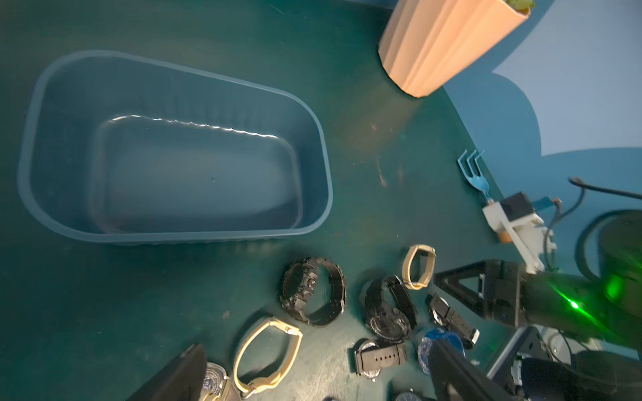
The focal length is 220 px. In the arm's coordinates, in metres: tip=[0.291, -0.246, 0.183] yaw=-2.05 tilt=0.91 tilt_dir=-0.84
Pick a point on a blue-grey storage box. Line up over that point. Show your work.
Blue-grey storage box: at (166, 152)
Going straight down, the gripper lands at: (251, 318)
Offset right in the picture ≈ -0.110 m
Offset up in the picture ≈ 0.159 m
Picture right, in the arm's axes = (cos(yaw), sin(yaw)) = (cos(-2.05), sin(-2.05)) = (-0.461, -0.887)
Picture up, in the arm's axes = (-sin(yaw), cos(yaw)) = (0.887, -0.461)
Move = offset right · picture right + offset up · picture up = -0.110 · (-0.461, -0.887) + 0.159 · (0.887, -0.461) = (0.192, 0.024) m
Target = tip + move = (0.291, -0.246) + (0.192, 0.024) = (0.483, -0.222) m
Length of the move = √(0.192² + 0.024²) = 0.193 m
Lined up before the move (within 0.02 m)? 0.193 ≥ 0.02, so no
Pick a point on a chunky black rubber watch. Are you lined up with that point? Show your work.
Chunky black rubber watch: at (302, 274)
Going straight down, the gripper lands at: (251, 318)
Offset right in the picture ≈ 0.042 m
Offset up in the picture ≈ 0.041 m
Picture right, in the arm's axes = (cos(yaw), sin(yaw)) = (cos(-2.05), sin(-2.05)) = (-0.461, -0.887)
Picture up, in the arm's axes = (-sin(yaw), cos(yaw)) = (0.887, -0.461)
Move = offset right · picture right + offset up · picture up = 0.042 · (-0.461, -0.887) + 0.041 · (0.887, -0.461) = (0.017, -0.056) m
Target = tip + move = (0.291, -0.246) + (0.017, -0.056) = (0.308, -0.302) m
Length of the move = √(0.017² + (-0.056)²) = 0.059 m
Lined up (within 0.02 m)? 0.059 ≥ 0.02, so no
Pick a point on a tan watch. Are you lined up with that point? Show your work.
Tan watch: at (424, 249)
Going straight down, the gripper lands at: (251, 318)
Offset right in the picture ≈ 0.256 m
Offset up in the picture ≈ 0.088 m
Picture right, in the arm's axes = (cos(yaw), sin(yaw)) = (cos(-2.05), sin(-2.05)) = (-0.461, -0.887)
Picture up, in the arm's axes = (-sin(yaw), cos(yaw)) = (0.887, -0.461)
Move = offset right · picture right + offset up · picture up = 0.256 · (-0.461, -0.887) + 0.088 · (0.887, -0.461) = (-0.040, -0.268) m
Target = tip + move = (0.291, -0.246) + (-0.040, -0.268) = (0.251, -0.514) m
Length of the move = √((-0.040)² + (-0.268)²) = 0.271 m
Lined up (within 0.02 m)? 0.271 ≥ 0.02, so no
